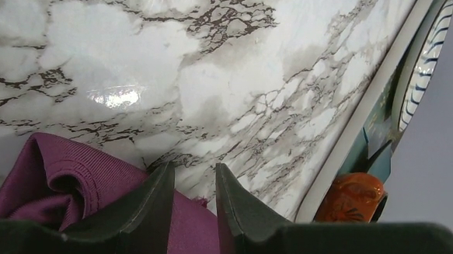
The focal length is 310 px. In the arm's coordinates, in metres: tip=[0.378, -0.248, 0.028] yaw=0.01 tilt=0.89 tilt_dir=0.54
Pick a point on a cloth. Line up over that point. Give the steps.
Cloth: pixel (61, 179)
Spot straight below the gripper: (177, 160)
Gap right in the image ≈ -0.058 m
Gap up in the image ≈ 0.023 m, after correcting for the viewing angle (in raw pixels, the point is below the landing spot)
Image right, in the arm's axes = (cos(yaw), sin(yaw)) = (cos(0.01), sin(0.01)) = (1.000, 0.010)
Image up, in the arm's axes = (-sin(yaw), cos(yaw)) = (-0.010, 1.000)
Move = gap right × image right + gap up × image up = -0.058 × (1.000, 0.010) + 0.023 × (-0.010, 1.000) = (-0.058, 0.022) m
Target = tip + move = (0.378, -0.248) + (-0.058, 0.022) = (0.320, -0.226) m
Distance to move = √((-0.058)² + 0.022²) = 0.062 m
Lined up already (within 0.02 m)? 0.062 ≥ 0.02, so no
